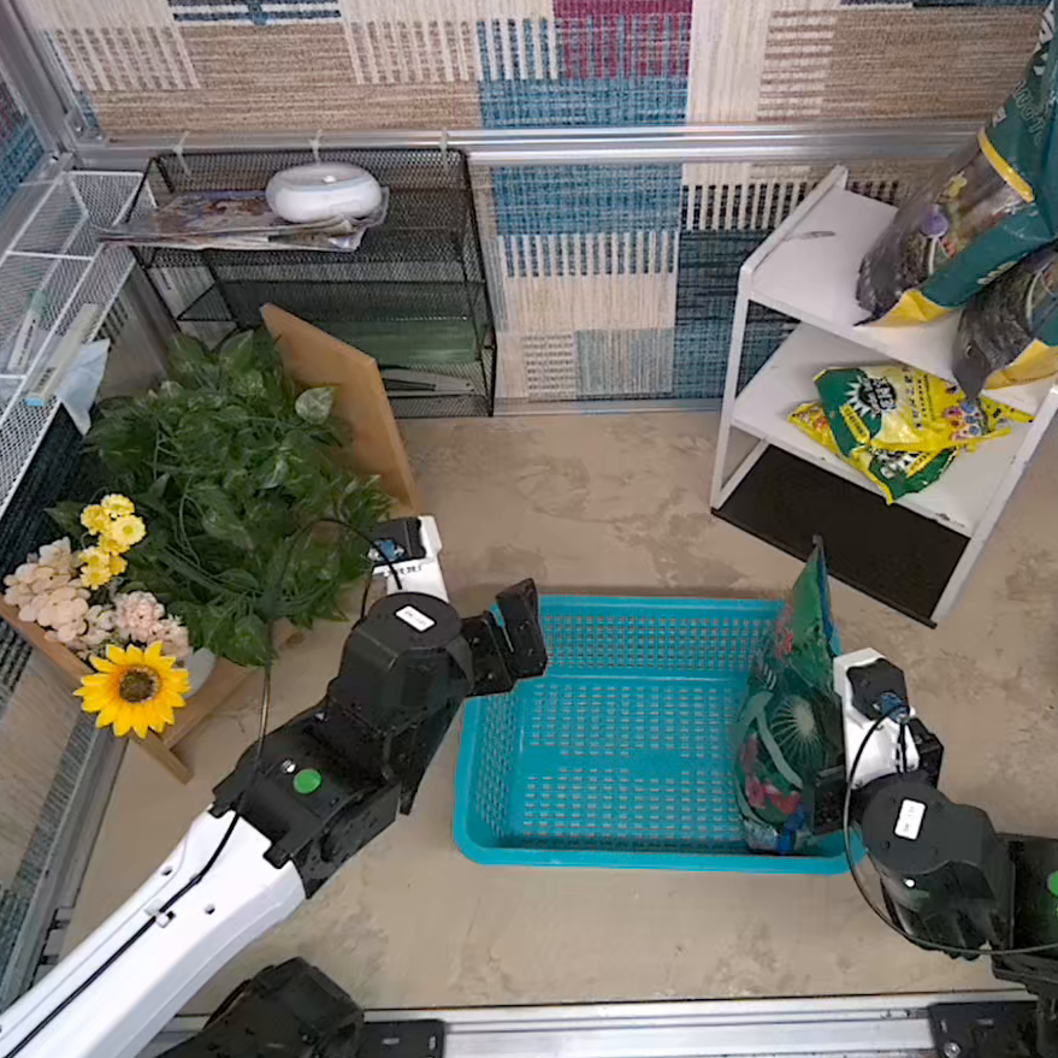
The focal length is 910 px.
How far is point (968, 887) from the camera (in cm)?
53.2
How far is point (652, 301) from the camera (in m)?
1.147
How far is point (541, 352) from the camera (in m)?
1.205
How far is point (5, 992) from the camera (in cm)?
83.6
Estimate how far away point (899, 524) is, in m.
0.904
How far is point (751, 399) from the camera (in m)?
0.992
